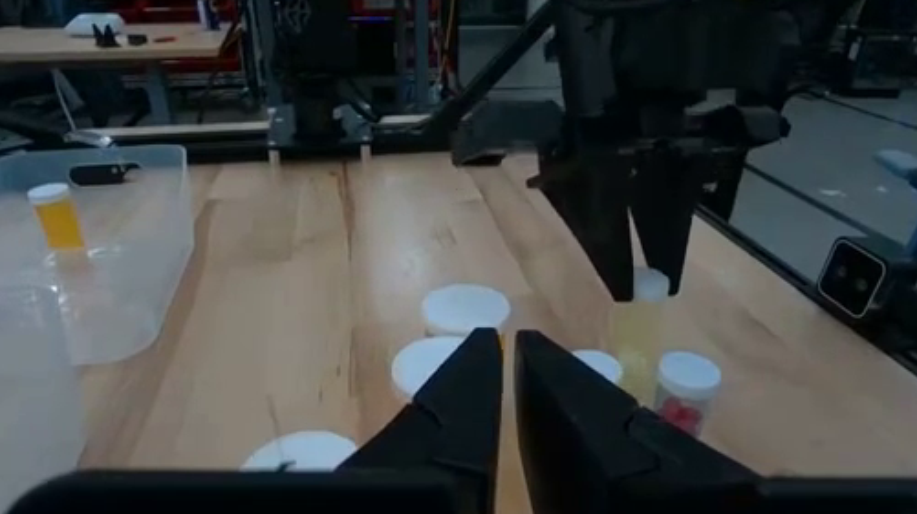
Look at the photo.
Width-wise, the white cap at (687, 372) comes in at 28 millimetres.
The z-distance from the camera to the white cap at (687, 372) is 266 millimetres.
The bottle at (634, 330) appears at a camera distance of 316 millimetres.
